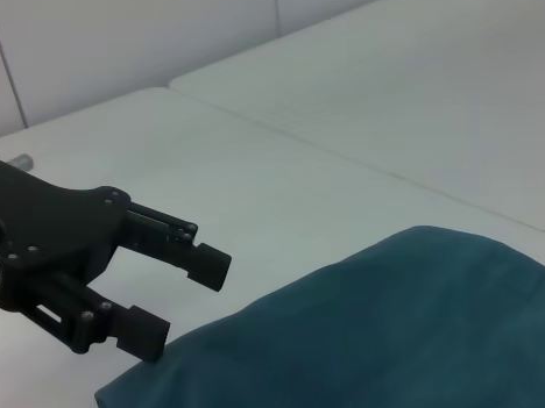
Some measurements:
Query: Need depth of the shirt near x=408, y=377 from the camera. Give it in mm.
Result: Roughly 409 millimeters
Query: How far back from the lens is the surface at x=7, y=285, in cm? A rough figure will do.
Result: Roughly 33 centimeters
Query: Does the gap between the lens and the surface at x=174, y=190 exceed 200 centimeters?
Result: No
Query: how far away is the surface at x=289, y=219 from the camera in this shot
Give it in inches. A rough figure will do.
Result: Roughly 23 inches
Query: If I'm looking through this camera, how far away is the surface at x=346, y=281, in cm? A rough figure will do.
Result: Roughly 50 centimeters
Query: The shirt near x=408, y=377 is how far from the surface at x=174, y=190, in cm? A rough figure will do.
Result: Roughly 33 centimeters
